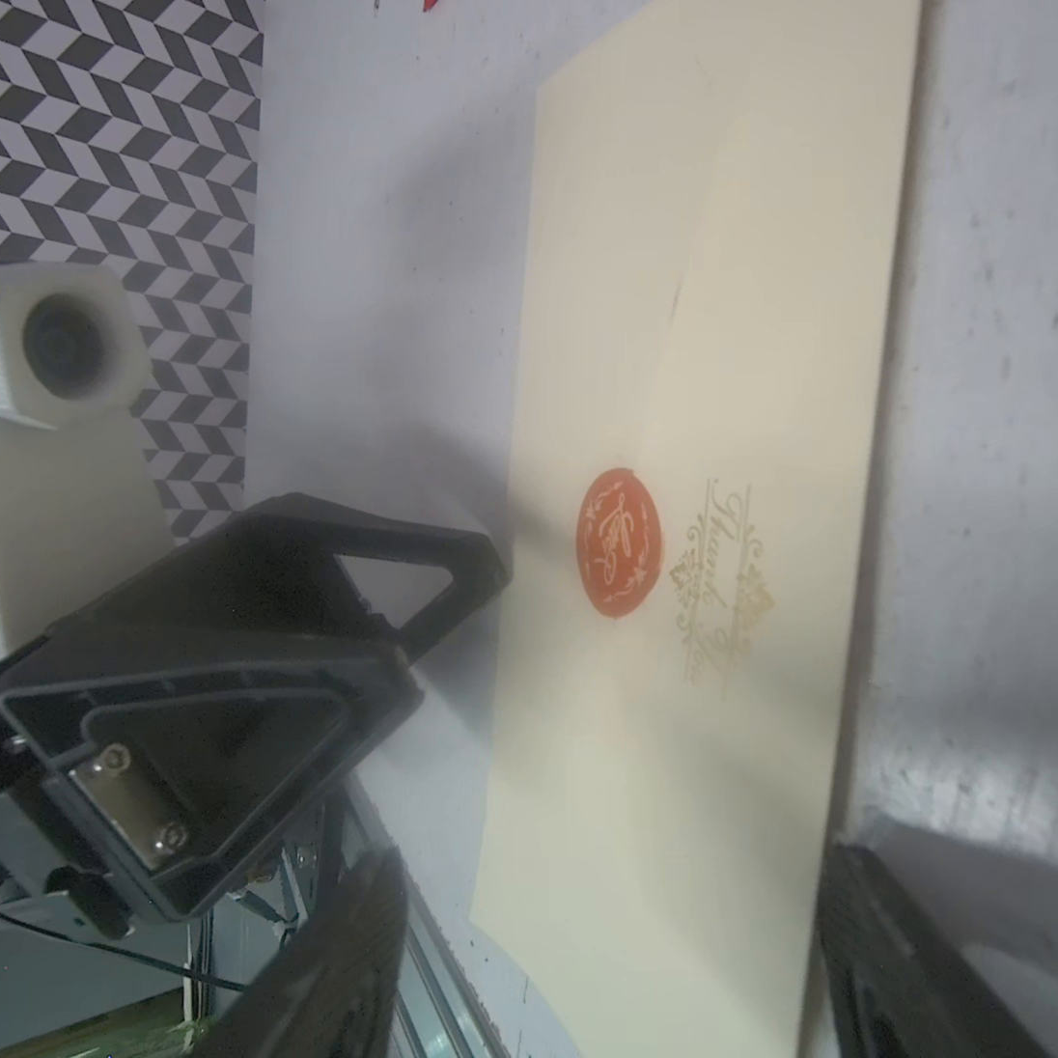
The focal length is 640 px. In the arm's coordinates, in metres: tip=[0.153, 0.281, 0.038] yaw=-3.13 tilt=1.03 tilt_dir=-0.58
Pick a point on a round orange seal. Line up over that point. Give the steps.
Round orange seal: pixel (619, 542)
Spot straight below the gripper: (721, 819)
Error right in the picture ≈ -0.026 m
Error up in the picture ≈ 0.044 m
Picture right, in the arm's axes = (cos(yaw), sin(yaw)) = (cos(-3.13), sin(-3.13)) = (-1.000, -0.012)
Picture up, in the arm's axes = (-sin(yaw), cos(yaw)) = (0.012, -1.000)
Move = error right × picture right + error up × picture up = -0.026 × (-1.000, -0.012) + 0.044 × (0.012, -1.000) = (0.027, -0.044) m
Target = tip + move = (0.153, 0.281) + (0.027, -0.044) = (0.180, 0.237) m
Length of the move = √(0.027² + (-0.044)²) = 0.052 m
Already lined up (within 0.02 m)? 0.052 ≥ 0.02, so no
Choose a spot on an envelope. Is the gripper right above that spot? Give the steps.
Envelope: pixel (710, 301)
Spot straight below the gripper: (721, 819)
Error right in the picture ≈ -0.001 m
Error up in the picture ≈ 0.085 m
Picture right, in the arm's axes = (cos(yaw), sin(yaw)) = (cos(-3.13), sin(-3.13)) = (-1.000, -0.012)
Picture up, in the arm's axes = (-sin(yaw), cos(yaw)) = (0.012, -1.000)
Move = error right × picture right + error up × picture up = -0.001 × (-1.000, -0.012) + 0.085 × (0.012, -1.000) = (0.002, -0.085) m
Target = tip + move = (0.153, 0.281) + (0.002, -0.085) = (0.155, 0.196) m
Length of the move = √(0.002² + (-0.085)²) = 0.085 m
Lined up (within 0.02 m)? 0.085 ≥ 0.02, so no
